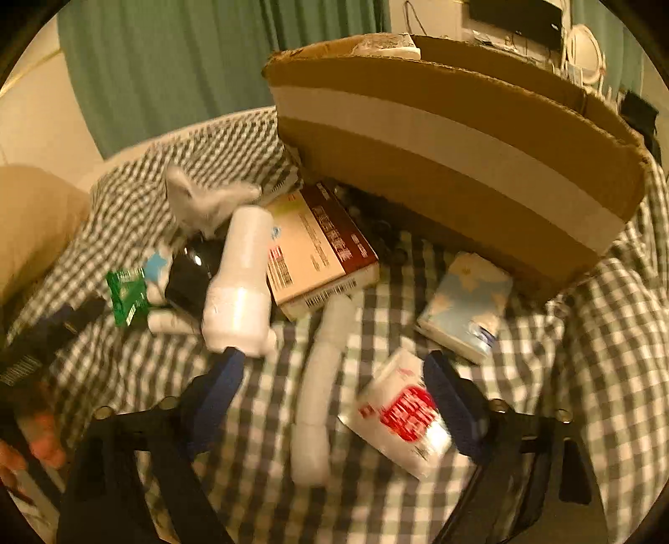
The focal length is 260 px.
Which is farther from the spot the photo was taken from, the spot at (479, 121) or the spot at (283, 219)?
The spot at (283, 219).

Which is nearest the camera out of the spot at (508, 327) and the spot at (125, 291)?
The spot at (508, 327).

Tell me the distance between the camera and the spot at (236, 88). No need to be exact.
1234 mm.

